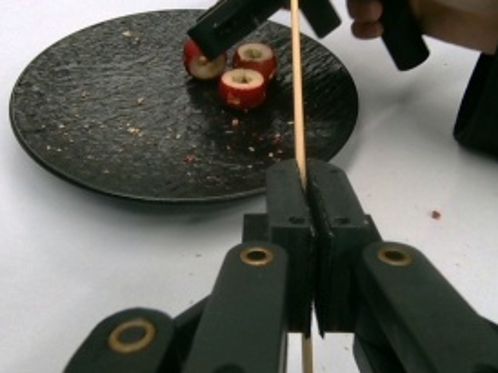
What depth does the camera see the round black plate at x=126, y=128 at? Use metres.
About 0.229 metres.
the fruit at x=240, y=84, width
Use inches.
About 1.1 inches.
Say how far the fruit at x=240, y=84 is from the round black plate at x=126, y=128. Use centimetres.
About 7.3 centimetres.
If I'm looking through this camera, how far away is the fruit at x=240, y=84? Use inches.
About 9.5 inches.
